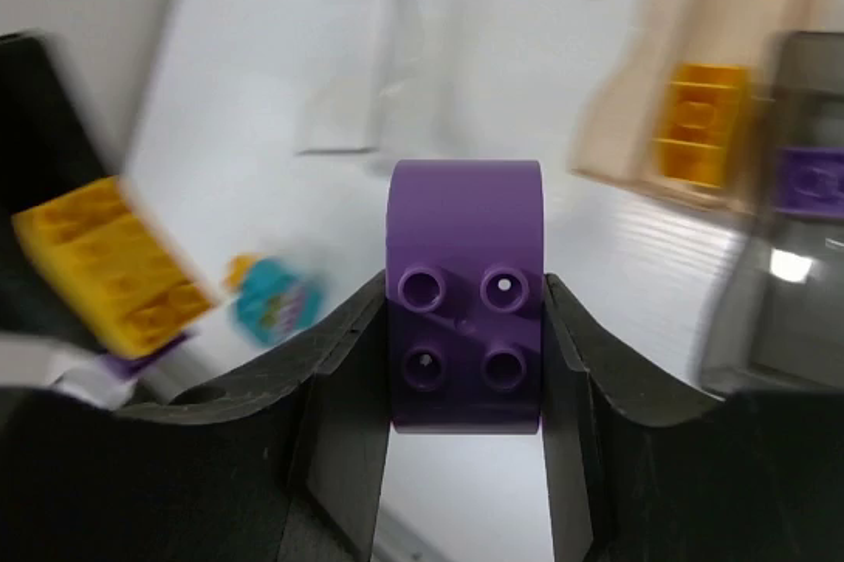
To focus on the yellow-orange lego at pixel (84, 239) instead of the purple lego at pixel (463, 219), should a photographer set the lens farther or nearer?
farther
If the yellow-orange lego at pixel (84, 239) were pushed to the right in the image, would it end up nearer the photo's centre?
yes
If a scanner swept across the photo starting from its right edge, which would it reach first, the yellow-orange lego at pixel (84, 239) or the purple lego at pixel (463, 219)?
the purple lego
